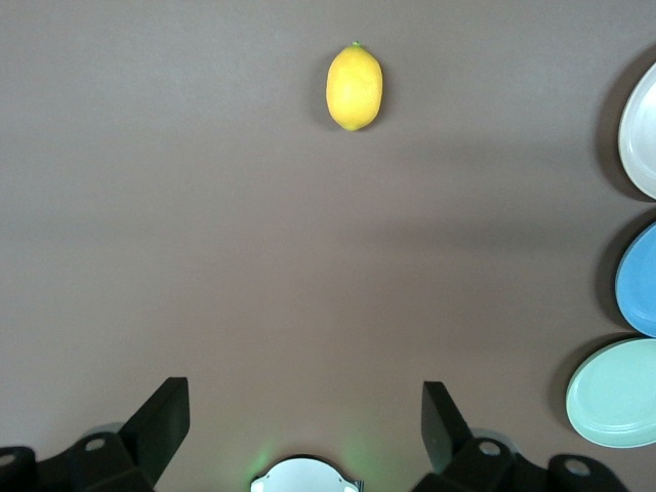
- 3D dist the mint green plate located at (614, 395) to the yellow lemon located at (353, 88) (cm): 59.9
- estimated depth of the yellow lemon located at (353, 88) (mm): 422
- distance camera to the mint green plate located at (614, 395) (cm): 60.4
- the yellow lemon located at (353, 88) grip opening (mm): 63
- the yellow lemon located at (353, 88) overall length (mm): 94
